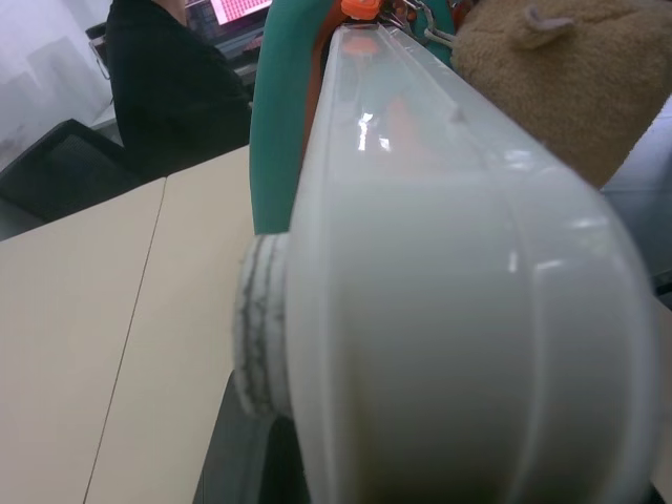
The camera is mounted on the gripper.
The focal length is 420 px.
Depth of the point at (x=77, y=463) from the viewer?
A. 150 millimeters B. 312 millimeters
B.
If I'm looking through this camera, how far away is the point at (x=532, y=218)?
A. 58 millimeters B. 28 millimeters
A.
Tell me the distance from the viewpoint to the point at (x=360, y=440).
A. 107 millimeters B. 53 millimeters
B.
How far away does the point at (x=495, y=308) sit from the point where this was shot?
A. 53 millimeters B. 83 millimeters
A.
